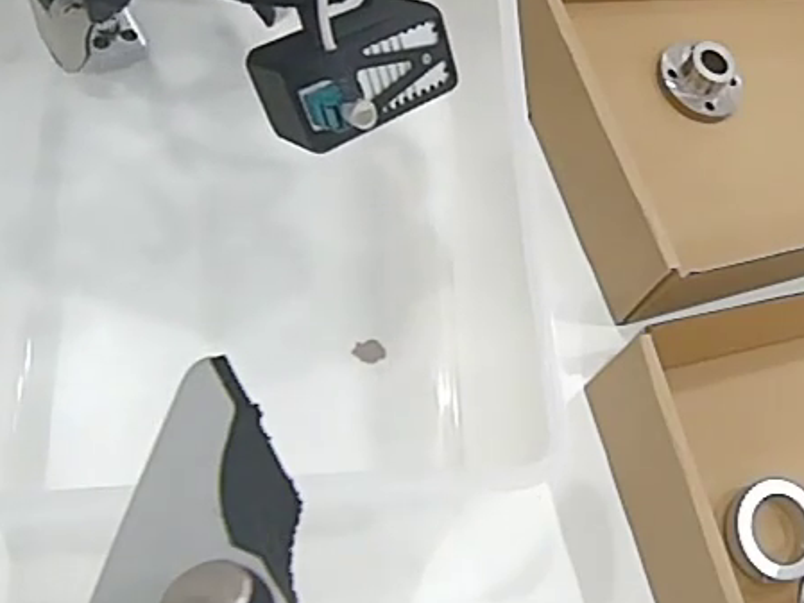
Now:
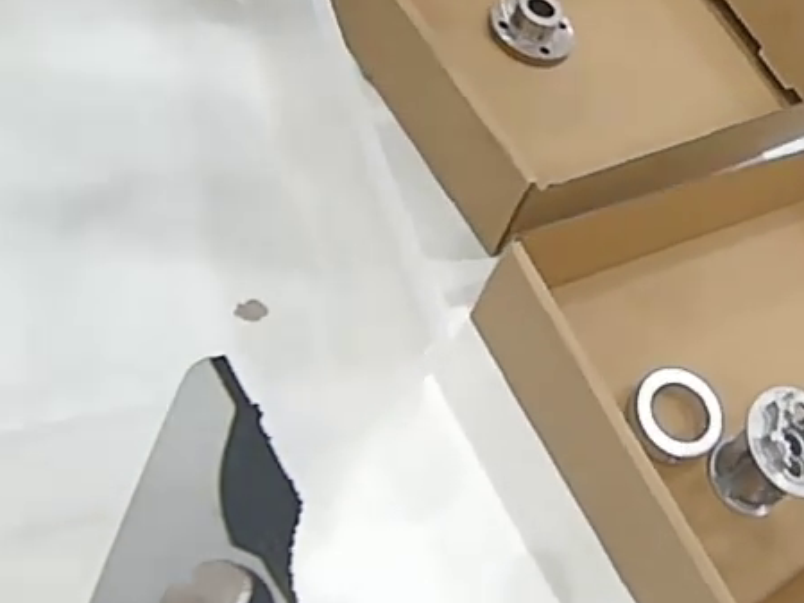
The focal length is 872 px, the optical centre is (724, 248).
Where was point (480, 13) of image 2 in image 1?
[649, 58]
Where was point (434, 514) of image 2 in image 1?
out of view
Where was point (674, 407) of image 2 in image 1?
[776, 520]
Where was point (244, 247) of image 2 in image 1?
[380, 290]
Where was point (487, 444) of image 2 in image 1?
[583, 534]
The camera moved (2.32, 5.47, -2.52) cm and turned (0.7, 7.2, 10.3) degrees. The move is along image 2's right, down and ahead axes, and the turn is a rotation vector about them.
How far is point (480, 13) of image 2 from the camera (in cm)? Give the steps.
Same point in image 1: (649, 58)
Lens distortion: small
Without the rotation = (649, 58) rotated by (-0.7, -7.2, -10.3) degrees = (505, 92)
Shift in y = 92 - 13 = 79 px
Pixels from centre = 92 - 248 = -156 px
Depth = (focal length * move down - pixels from centre * move ahead) / shift = (872 * 5.47 - (-156) * (-2.52)) / 79 = (4769.84 - 393.12) / 79 = 4376.72 / 79 = 55.4 cm
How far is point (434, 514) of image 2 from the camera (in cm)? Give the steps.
Same point in image 1: out of view, so can't triangulate
Depth by eye ~ 37.3 cm
